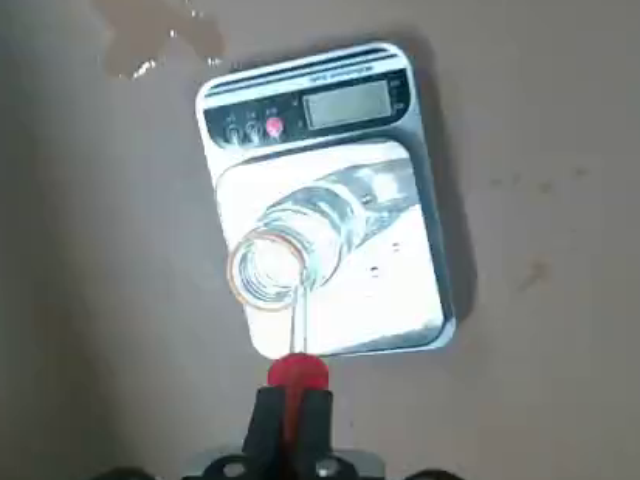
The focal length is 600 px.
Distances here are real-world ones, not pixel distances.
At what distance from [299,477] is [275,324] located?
0.311 meters

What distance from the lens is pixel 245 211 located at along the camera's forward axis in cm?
40.0

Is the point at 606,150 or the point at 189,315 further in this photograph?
the point at 189,315

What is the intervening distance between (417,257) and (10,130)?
33.4 centimetres

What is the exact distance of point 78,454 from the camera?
0.549 metres

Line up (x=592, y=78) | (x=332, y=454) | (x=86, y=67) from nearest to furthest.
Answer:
(x=332, y=454), (x=592, y=78), (x=86, y=67)

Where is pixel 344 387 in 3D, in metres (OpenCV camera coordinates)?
(0.019, 0.111, 0.460)

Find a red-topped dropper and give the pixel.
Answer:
[293,375]

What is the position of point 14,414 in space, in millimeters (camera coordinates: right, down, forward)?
(-277, 158, 555)

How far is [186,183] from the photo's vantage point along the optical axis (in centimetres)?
44.4

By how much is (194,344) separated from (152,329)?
3.7cm

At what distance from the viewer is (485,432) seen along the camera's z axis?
441mm

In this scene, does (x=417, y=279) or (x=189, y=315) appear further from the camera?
(x=189, y=315)

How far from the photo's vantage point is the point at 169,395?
1.654 feet

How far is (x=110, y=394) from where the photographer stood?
20.47 inches

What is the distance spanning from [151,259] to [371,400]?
0.658ft

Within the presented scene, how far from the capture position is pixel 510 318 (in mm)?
411

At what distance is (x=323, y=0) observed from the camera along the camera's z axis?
381 millimetres
